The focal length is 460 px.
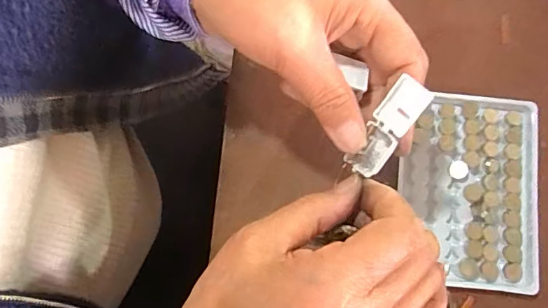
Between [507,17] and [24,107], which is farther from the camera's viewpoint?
[507,17]

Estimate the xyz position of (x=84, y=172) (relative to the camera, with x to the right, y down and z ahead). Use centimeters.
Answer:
(-13.3, 1.3, 32.5)

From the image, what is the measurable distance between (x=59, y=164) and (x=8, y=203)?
5.7 centimetres

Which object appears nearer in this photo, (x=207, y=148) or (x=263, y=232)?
(x=263, y=232)

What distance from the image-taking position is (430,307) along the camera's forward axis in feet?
0.794

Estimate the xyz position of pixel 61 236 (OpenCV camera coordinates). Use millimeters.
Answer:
(-146, 56, 316)

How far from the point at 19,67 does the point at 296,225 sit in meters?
0.160

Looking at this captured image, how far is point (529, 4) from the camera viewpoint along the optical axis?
1.132ft

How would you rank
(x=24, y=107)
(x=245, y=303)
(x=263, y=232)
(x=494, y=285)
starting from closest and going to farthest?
(x=245, y=303)
(x=263, y=232)
(x=24, y=107)
(x=494, y=285)

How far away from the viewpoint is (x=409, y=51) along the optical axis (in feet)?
0.751

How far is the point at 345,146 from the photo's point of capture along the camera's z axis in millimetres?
244

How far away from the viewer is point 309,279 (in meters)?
0.191

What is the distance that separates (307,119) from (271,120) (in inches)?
0.97

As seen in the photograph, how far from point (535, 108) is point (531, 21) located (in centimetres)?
7.1

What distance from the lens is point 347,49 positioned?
0.249 m

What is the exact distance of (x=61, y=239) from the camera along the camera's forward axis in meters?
0.316

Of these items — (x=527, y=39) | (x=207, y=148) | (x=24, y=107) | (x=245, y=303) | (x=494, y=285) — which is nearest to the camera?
(x=245, y=303)

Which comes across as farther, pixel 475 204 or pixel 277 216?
pixel 475 204

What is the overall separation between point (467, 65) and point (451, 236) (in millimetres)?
123

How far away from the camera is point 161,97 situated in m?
0.382

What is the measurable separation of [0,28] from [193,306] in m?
0.160

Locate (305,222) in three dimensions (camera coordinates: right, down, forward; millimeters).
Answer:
(16, 34, 226)

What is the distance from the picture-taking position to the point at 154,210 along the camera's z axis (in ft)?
1.399
